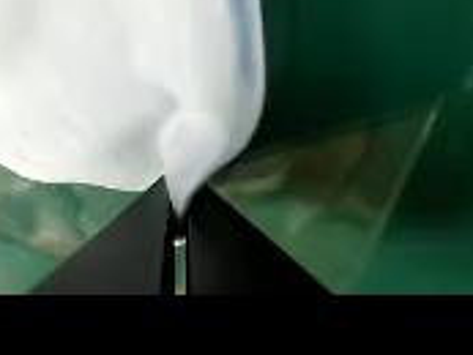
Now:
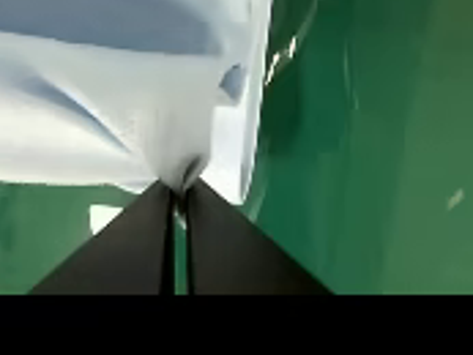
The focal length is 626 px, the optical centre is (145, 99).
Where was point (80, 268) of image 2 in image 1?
on the gripper
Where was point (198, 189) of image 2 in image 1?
on the gripper
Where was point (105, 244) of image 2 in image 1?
on the gripper
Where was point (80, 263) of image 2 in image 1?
on the gripper
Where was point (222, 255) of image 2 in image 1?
on the gripper
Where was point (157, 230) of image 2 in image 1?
on the gripper
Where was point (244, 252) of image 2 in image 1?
on the gripper
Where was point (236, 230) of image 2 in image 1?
on the gripper
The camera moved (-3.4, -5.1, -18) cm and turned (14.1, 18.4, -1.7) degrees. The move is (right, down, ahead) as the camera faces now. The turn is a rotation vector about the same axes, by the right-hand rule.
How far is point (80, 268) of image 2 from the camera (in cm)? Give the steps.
Match in image 1: it moves with the camera, so can't triangulate
Depth ~ 11.2 cm
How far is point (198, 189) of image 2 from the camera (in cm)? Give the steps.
Match in image 1: it moves with the camera, so can't triangulate
Depth ~ 15.8 cm
